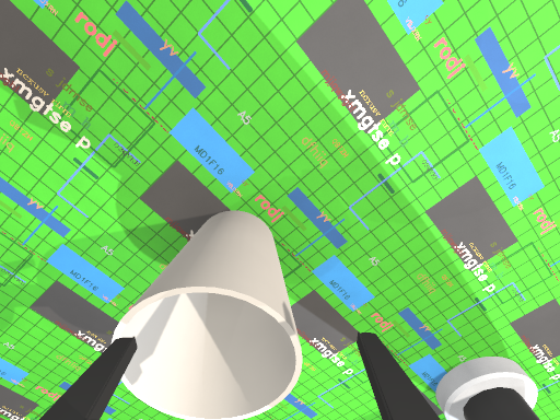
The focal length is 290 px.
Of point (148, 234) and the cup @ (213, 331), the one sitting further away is point (148, 234).
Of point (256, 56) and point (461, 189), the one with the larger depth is point (461, 189).
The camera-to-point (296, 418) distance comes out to 12.7 inches.
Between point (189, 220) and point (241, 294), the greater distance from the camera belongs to point (189, 220).
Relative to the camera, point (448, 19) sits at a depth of 6.9 inches.
